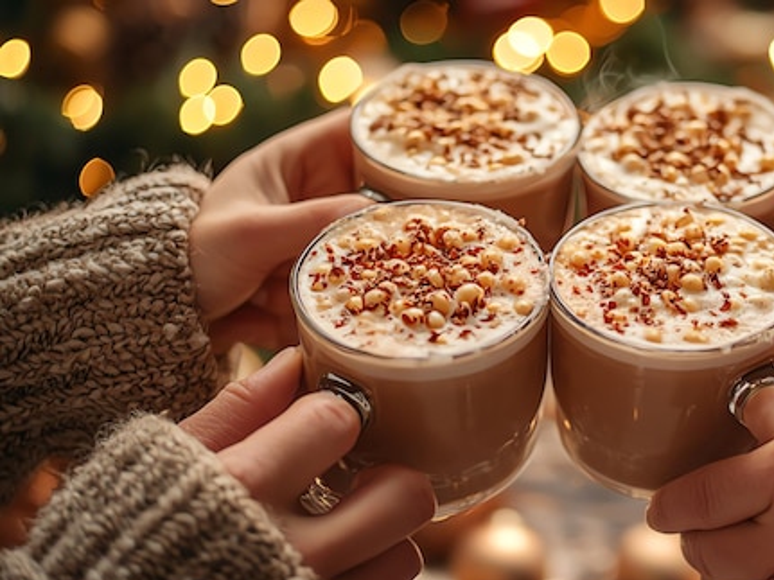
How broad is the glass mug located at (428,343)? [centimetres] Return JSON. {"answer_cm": 8.1}
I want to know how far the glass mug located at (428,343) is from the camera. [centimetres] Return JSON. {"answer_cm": 53.5}
